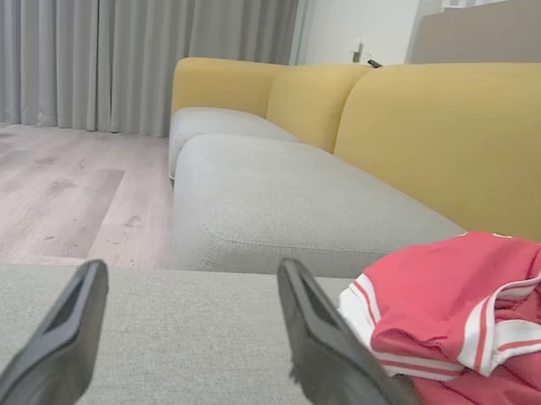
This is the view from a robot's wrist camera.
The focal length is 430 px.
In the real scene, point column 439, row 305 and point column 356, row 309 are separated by 2.3in, point to point.
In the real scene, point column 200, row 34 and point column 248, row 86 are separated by 38.9in, point to point.
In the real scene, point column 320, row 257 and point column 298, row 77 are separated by 71.3in, point to point.
